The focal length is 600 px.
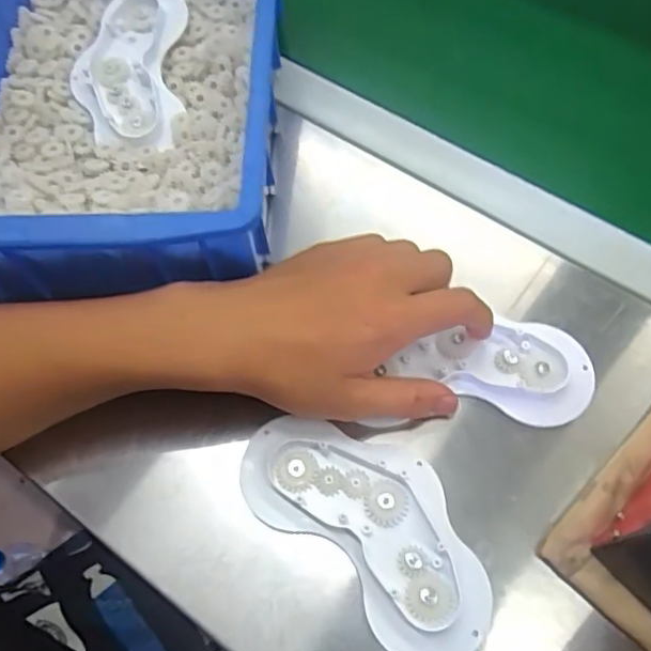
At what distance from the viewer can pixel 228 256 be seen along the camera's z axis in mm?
341

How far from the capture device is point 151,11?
0.446 meters

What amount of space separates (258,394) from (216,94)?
9.02 inches

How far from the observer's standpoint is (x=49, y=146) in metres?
0.413

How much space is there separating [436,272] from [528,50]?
12.99 inches

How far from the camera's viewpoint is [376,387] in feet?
1.013

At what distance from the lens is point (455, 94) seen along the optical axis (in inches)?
23.26

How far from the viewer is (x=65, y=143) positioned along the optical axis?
41.6 cm

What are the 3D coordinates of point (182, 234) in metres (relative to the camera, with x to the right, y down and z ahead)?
(-0.071, -0.045, 0.303)

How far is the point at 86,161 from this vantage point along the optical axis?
16.13 inches

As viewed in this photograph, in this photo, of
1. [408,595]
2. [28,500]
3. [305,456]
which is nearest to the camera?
[408,595]

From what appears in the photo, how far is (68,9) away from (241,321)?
334 mm

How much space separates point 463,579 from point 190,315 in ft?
0.617

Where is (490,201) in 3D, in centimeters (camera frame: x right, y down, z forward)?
(11.1, -8.3, 40.3)

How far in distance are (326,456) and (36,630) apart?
22.2 centimetres

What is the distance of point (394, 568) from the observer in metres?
0.301

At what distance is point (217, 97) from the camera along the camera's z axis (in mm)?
419

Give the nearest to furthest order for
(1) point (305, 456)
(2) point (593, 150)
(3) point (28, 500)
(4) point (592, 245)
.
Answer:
(1) point (305, 456) → (4) point (592, 245) → (2) point (593, 150) → (3) point (28, 500)

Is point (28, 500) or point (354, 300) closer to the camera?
point (354, 300)

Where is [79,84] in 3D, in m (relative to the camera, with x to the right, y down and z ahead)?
(-0.173, -0.169, 0.435)

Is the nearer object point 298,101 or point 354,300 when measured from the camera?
point 354,300

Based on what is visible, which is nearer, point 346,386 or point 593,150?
point 346,386

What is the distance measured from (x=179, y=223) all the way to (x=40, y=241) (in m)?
0.072
